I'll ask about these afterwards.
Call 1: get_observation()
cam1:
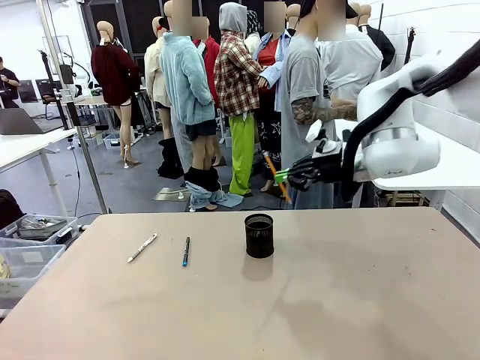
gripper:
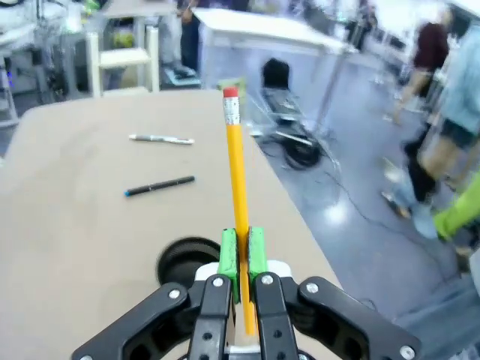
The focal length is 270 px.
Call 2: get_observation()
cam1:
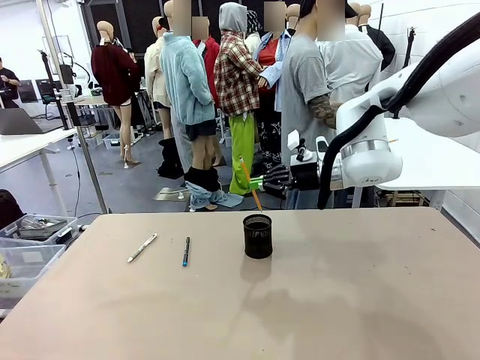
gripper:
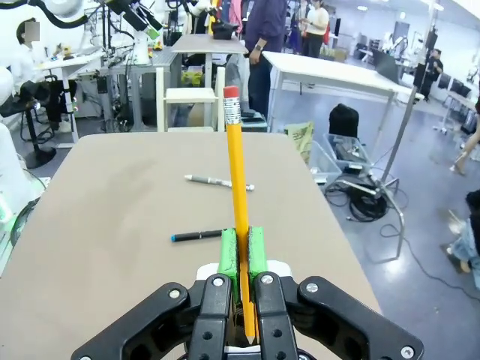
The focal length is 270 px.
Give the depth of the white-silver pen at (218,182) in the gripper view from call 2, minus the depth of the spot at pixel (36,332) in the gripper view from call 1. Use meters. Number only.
0.29
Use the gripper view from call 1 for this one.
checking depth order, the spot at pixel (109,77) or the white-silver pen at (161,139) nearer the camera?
white-silver pen at (161,139)
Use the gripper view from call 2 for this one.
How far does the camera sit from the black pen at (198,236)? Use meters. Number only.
0.42
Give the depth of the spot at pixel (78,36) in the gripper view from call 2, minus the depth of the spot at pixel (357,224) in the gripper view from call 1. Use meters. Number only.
0.42
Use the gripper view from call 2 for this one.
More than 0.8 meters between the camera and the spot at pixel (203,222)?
no
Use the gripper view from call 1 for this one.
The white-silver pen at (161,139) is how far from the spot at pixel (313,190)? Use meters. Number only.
1.49
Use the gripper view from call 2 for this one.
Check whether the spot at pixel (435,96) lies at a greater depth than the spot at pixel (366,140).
yes
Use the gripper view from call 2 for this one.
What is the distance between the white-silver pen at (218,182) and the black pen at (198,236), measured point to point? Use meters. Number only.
0.15
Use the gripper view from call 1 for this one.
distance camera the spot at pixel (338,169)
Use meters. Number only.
2.04
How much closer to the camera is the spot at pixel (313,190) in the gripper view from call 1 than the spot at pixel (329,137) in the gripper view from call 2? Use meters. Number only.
0.68
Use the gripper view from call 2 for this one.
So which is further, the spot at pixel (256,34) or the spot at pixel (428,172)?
spot at pixel (428,172)
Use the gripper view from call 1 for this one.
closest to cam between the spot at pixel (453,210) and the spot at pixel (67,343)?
spot at pixel (67,343)
